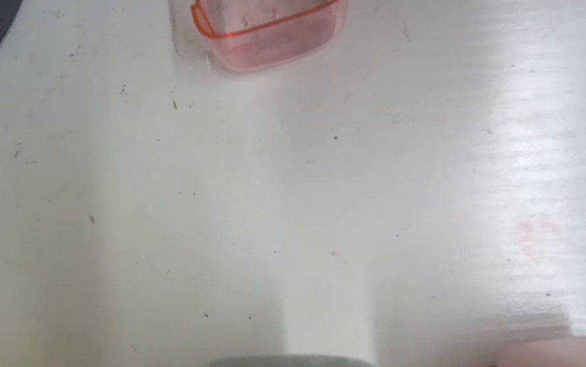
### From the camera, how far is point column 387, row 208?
175 mm

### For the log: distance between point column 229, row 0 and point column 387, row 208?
103 mm

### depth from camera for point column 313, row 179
179 mm

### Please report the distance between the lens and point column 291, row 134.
183 mm

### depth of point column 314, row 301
172 mm

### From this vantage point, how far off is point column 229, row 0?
192 mm

